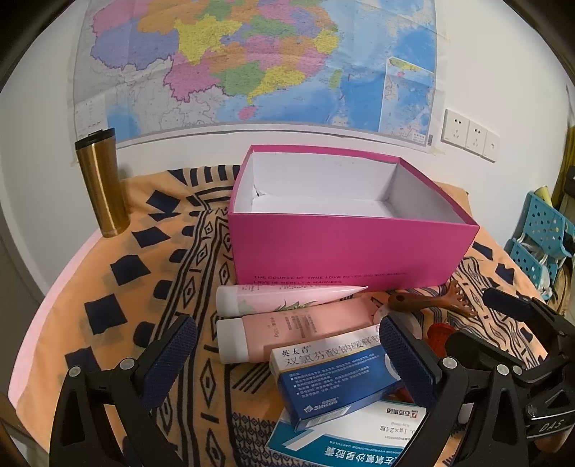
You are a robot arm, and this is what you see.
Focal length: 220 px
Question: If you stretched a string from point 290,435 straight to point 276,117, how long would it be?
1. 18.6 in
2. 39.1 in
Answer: 1

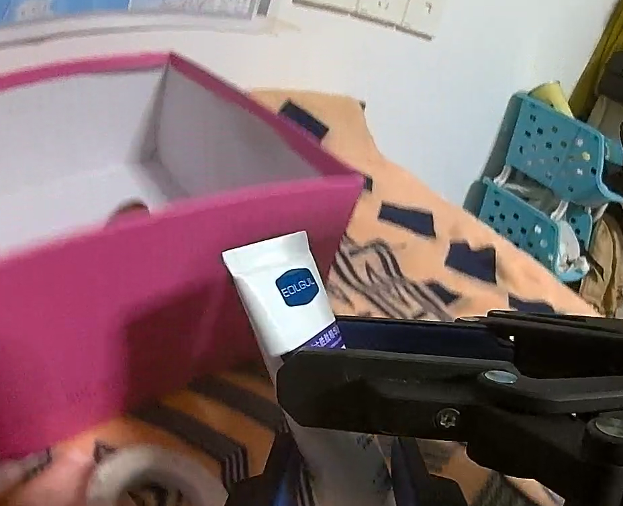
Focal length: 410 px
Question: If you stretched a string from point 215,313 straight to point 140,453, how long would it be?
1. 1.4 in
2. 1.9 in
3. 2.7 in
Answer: 3

